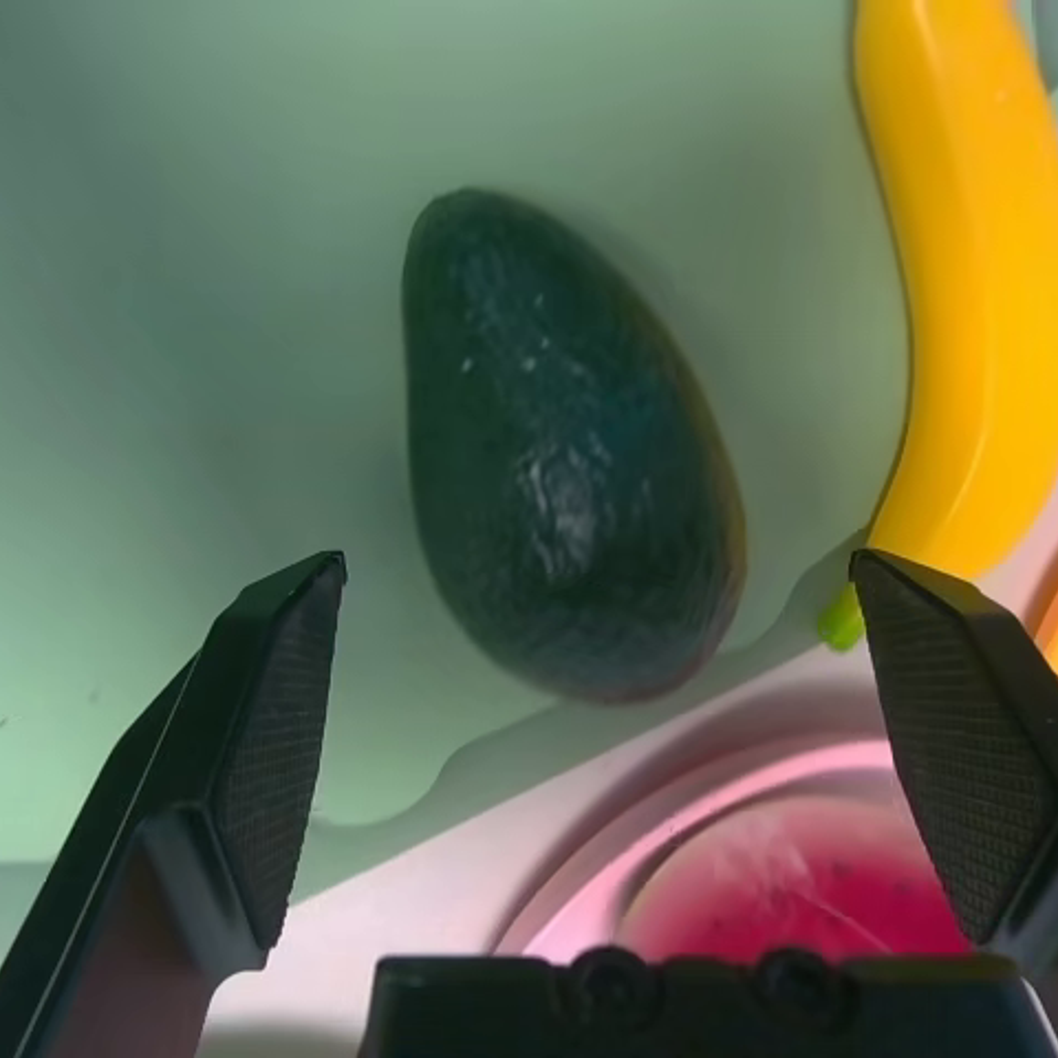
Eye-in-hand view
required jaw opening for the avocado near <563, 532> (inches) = 2.2
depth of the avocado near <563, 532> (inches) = 5.6
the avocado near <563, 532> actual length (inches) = 3.8
